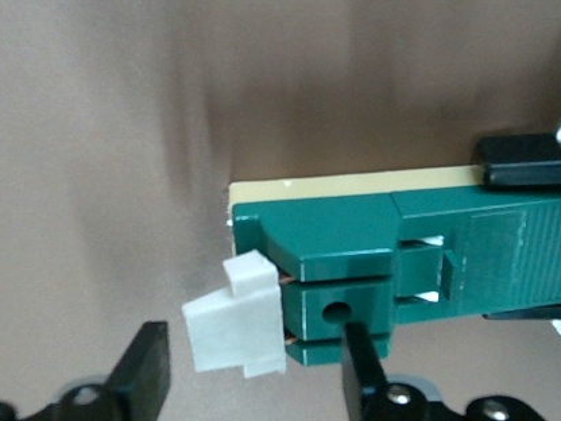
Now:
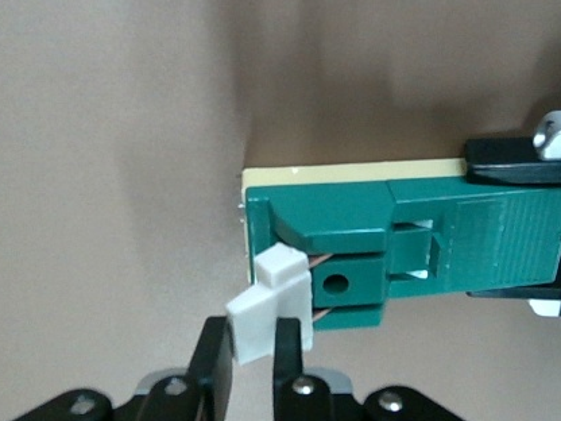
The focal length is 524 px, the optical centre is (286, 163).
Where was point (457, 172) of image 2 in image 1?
[469, 181]
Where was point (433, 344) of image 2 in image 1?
[445, 370]
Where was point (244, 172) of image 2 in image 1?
[231, 186]
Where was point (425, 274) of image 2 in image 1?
[436, 296]
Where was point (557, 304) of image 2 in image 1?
out of view
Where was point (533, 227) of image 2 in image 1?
[556, 239]
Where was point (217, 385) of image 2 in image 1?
on the gripper
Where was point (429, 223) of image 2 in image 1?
[440, 239]
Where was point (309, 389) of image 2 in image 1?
on the gripper
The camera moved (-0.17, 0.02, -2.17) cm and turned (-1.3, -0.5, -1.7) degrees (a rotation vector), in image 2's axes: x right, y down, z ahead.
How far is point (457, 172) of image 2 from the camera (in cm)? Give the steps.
Same point in image 1: (469, 181)
Lens distortion: small
Corrected for the turn = (469, 181) rotated by (1.3, 0.5, 1.7) degrees = (474, 175)
Shift in x = 474 - 457 = 17 px
Pixels from centre = 474 - 286 = 188 px
Depth = (focal length * move right - pixels from centre * move ahead) / shift = (524 * (-0.17) - 188 * (-2.17)) / 17 = (-89.08 - (-407.96)) / 17 = 318.88 / 17 = 18.8 cm
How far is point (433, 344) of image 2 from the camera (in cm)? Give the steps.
Same point in image 1: (445, 370)
Lens distortion: small
Corrected for the turn = (445, 370) rotated by (1.3, 0.5, 1.7) degrees = (443, 362)
Shift in y = 362 - 344 = 18 px
Pixels from centre = 362 - 163 = 199 px
Depth = (focal length * move down - pixels from centre * move ahead) / shift = (524 * 0.02 - 199 * (-2.17)) / 18 = (10.48 - (-431.83)) / 18 = 442.31 / 18 = 24.6 cm
